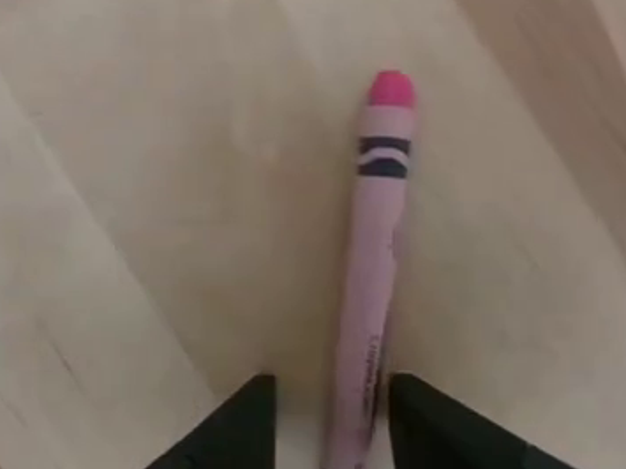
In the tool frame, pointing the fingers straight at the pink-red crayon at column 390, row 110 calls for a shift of 0.007 m right and 0.051 m up.
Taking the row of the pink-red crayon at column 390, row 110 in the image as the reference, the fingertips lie below it.
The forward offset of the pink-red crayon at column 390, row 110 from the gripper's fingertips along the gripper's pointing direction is 0.005 m.
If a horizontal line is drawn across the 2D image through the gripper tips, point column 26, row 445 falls below it.
